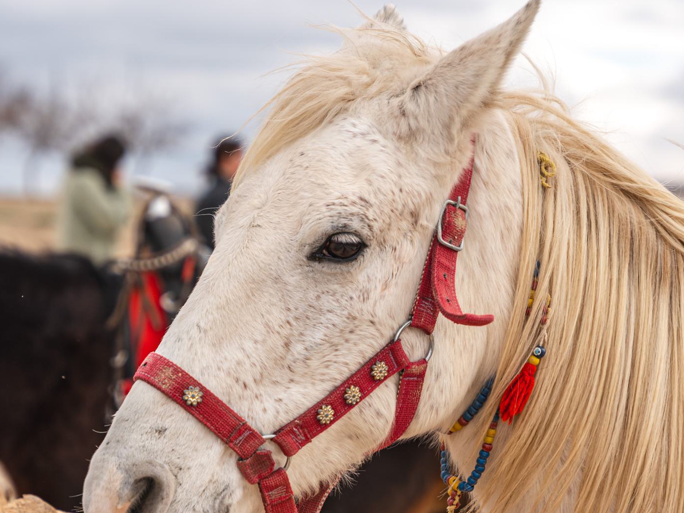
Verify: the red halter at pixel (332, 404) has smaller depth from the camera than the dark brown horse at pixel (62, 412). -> yes
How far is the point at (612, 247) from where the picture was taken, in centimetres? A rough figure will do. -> 138
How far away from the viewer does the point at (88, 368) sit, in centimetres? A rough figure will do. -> 259
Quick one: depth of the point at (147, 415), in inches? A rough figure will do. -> 50
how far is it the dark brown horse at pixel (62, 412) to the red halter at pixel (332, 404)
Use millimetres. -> 1345
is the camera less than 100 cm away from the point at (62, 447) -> no
